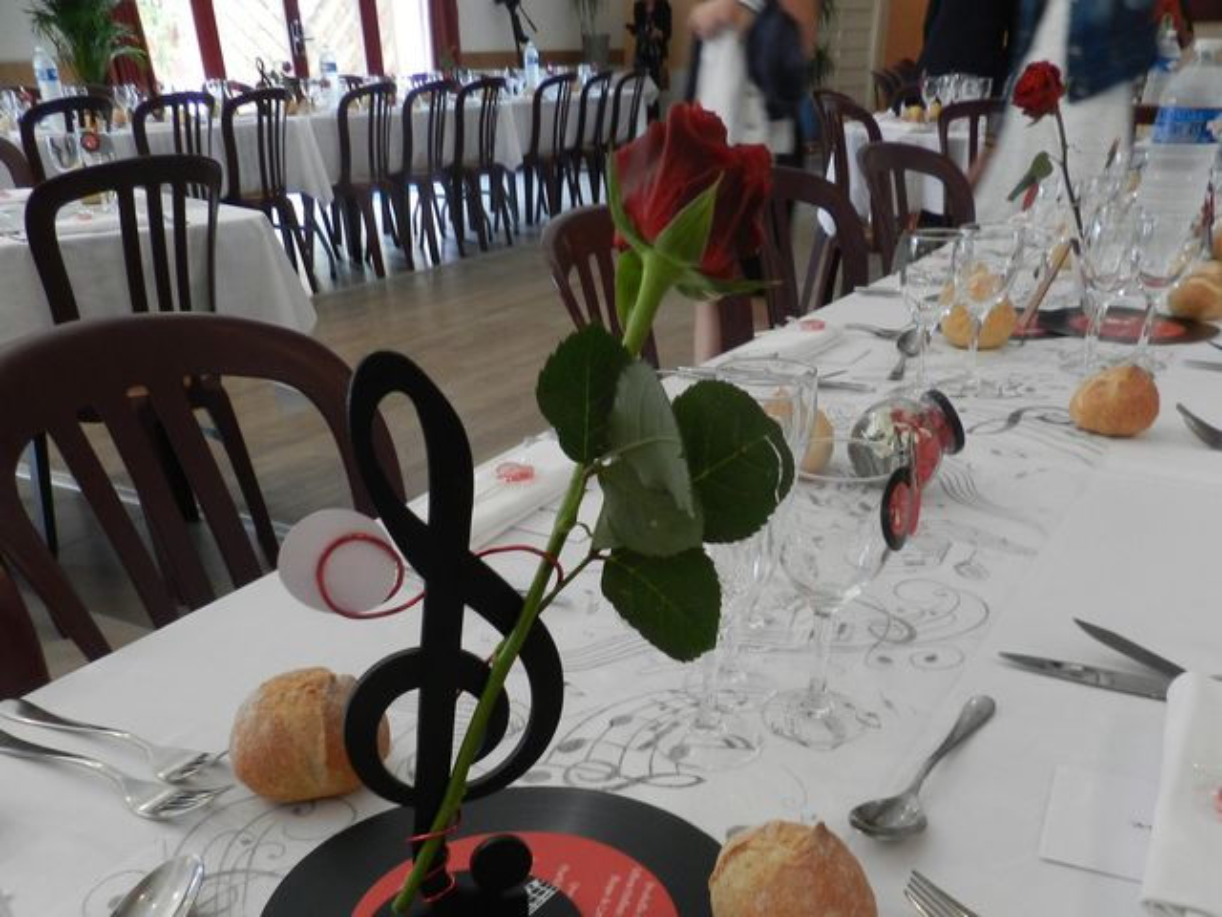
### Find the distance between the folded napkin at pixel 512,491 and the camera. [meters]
Around 1.073 m.

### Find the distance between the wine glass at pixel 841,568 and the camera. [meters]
Around 0.781 m.

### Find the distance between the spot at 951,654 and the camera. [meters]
Around 0.878 m.

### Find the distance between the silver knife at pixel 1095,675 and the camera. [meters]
Around 0.846 m.

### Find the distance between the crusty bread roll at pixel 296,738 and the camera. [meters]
Around 0.734 m.

